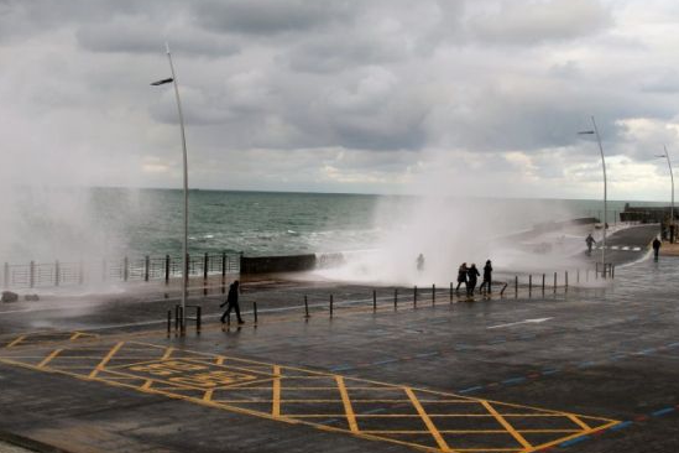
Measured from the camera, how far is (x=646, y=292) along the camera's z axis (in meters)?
38.9

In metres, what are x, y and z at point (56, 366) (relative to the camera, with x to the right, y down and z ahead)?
(-6.42, 3.18, 18.94)

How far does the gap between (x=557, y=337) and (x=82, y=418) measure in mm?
15292

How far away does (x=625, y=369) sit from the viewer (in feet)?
65.8

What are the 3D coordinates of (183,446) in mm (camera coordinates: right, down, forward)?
(-2385, 3362, 12780)

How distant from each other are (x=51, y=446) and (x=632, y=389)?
11836 mm

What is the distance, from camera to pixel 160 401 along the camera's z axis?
51.8ft

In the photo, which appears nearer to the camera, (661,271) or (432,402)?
(432,402)

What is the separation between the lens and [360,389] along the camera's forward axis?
1736cm

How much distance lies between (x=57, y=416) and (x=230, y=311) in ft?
45.9

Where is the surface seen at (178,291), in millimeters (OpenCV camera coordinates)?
(-7002, 2830, 36321)

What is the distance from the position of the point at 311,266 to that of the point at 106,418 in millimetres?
33584

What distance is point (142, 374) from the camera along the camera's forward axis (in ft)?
60.4

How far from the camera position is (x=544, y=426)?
14.5 meters

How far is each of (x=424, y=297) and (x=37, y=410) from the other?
22.5 meters

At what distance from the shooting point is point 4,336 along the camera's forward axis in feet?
76.6

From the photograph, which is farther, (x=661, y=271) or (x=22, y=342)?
(x=661, y=271)

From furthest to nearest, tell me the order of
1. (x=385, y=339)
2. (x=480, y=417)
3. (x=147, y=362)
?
(x=385, y=339) > (x=147, y=362) > (x=480, y=417)

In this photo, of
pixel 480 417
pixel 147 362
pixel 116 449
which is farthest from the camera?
pixel 147 362

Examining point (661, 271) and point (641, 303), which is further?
point (661, 271)

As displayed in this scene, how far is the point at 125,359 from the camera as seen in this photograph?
66.1 feet

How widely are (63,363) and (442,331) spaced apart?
38.1ft

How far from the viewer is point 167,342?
22961 millimetres
